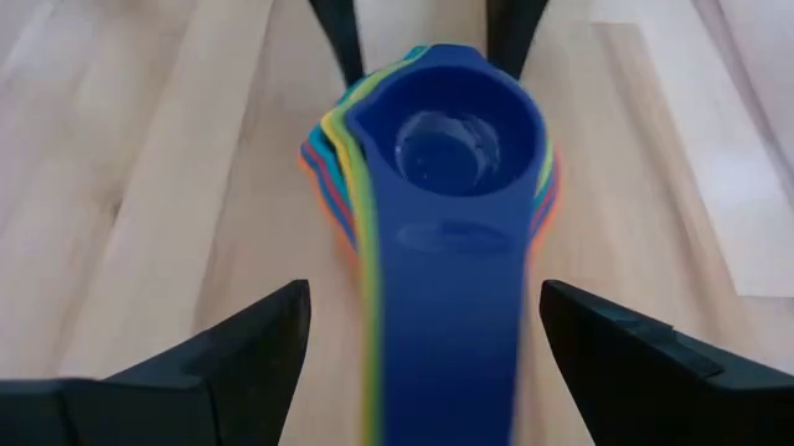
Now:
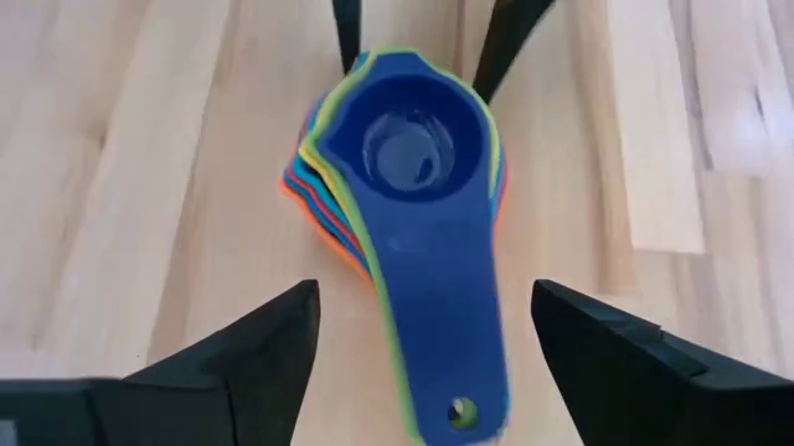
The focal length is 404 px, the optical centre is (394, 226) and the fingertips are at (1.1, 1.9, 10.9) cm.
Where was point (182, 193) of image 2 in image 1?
[205, 260]
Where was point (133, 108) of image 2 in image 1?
[152, 173]
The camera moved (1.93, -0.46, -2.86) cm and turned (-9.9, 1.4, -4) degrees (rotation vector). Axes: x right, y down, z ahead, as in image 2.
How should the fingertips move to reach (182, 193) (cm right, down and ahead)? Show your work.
Match in image 1: (205, 260)
Lens distortion: small
Without the rotation = (205, 260) rotated by (9.9, -1.4, 4) degrees = (193, 176)
Disparity in y = 176 - 193 = -17 px
Pixels from centre = 176 - 226 = -50 px
Depth = (focal length * move down - pixels from centre * move ahead) / disparity = (404 * (-0.46) - (-50) * (-2.86)) / (-17) = (-185.84 - 143) / (-17) = -328.84 / (-17) = 19.3 cm
Right of the camera = (x - centre x) * depth / focal length = (182 - 394) * 19.3 / 404 = -10.1 cm
Down from the camera = (y - centre y) * depth / focal length = (193 - 226) * 19.3 / 404 = -1.6 cm
Offset = (right, down, depth) - fingertips = (-10.1, -1.6, 19.3) - (1.1, 1.9, 10.9) = (-11.2, -3.5, 8.4) cm
Between the fingers? no
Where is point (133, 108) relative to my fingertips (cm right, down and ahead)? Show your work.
Match in image 1: (152, 173)
Lens distortion: small
Without the rotation = (152, 173) rotated by (9.9, -1.4, 4) degrees = (135, 80)
Disparity in y = 80 - 108 = -28 px
Pixels from centre = 80 - 226 = -146 px
Depth = (focal length * move down - pixels from centre * move ahead) / disparity = (404 * (-0.46) - (-146) * (-2.86)) / (-28) = (-185.84 - 417.56) / (-28) = -603.4 / (-28) = 21.6 cm
Right of the camera ≈ -14.1 cm
Down from the camera ≈ -6.4 cm
Offset = (right, down, depth) - fingertips = (-14.1, -6.4, 21.6) - (1.1, 1.9, 10.9) = (-15.2, -8.3, 10.7) cm
Between the fingers? no
